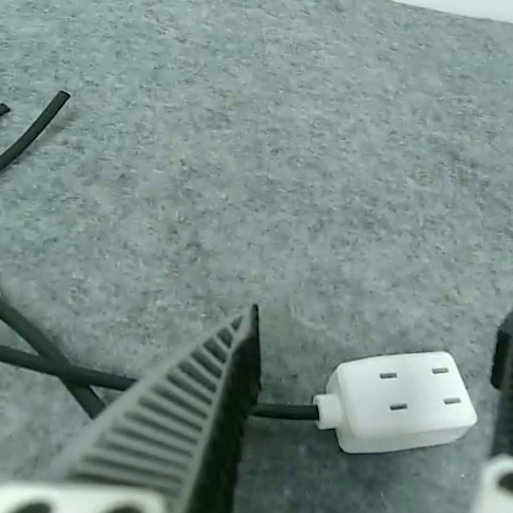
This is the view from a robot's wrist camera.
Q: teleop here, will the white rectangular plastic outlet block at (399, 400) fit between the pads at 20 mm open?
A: no
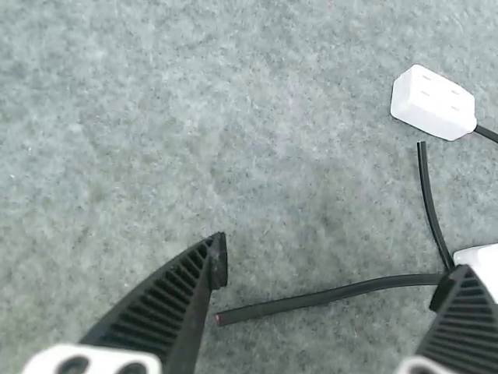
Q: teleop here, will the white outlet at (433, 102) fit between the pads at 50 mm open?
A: yes
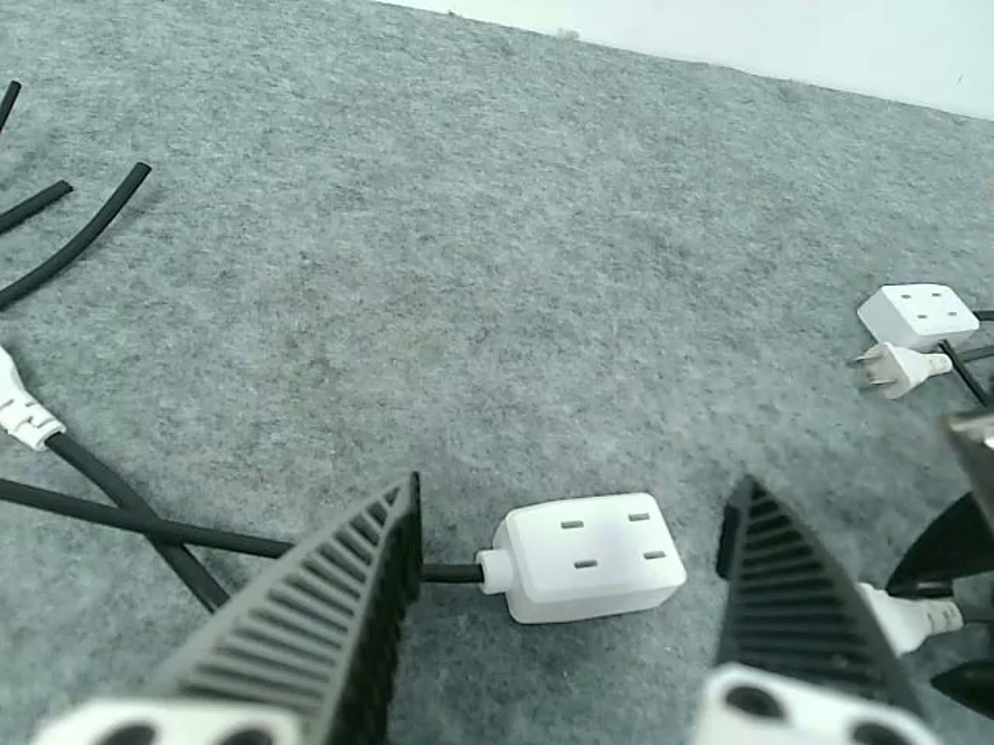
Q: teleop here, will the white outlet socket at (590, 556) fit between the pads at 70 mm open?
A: yes
